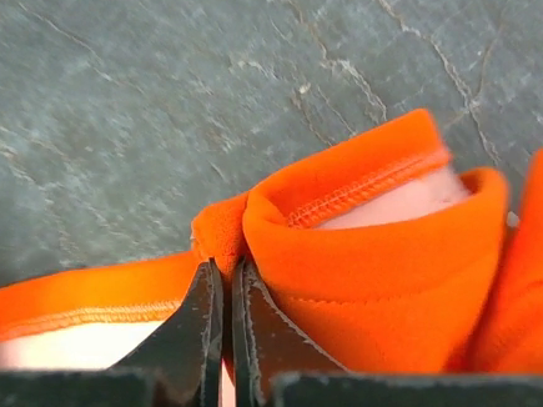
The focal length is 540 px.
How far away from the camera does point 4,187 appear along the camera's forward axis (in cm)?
24.4

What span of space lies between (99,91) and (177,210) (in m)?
0.072

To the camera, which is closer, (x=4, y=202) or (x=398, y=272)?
(x=398, y=272)

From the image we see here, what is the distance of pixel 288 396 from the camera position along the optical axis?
0.119 ft

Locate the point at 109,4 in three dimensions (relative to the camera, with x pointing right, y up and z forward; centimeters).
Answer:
(-8.3, 10.1, 27.1)

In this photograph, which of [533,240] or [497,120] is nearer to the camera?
[533,240]

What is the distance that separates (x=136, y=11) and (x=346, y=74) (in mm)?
110

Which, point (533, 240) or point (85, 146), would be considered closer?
point (533, 240)

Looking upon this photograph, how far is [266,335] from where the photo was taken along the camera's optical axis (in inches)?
3.67

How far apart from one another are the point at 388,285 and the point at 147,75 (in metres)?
0.162

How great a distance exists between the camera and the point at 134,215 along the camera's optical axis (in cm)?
24.2

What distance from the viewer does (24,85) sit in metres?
0.258

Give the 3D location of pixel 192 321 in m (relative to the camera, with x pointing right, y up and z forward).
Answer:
(-0.015, -0.022, 0.099)

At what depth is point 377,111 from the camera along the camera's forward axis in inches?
10.14

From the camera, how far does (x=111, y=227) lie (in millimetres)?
240

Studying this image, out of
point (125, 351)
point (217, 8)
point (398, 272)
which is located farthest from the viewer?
point (217, 8)

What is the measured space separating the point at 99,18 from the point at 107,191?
92 millimetres

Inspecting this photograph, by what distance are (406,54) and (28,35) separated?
18.8 centimetres

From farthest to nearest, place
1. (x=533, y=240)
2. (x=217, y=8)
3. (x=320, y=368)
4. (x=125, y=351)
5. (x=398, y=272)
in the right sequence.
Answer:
(x=217, y=8) > (x=125, y=351) > (x=533, y=240) > (x=398, y=272) > (x=320, y=368)

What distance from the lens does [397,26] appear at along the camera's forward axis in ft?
0.886

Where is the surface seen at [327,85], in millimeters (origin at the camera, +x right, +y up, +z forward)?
(26, 56, 261)

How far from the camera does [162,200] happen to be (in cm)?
24.4

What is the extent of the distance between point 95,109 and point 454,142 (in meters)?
0.170
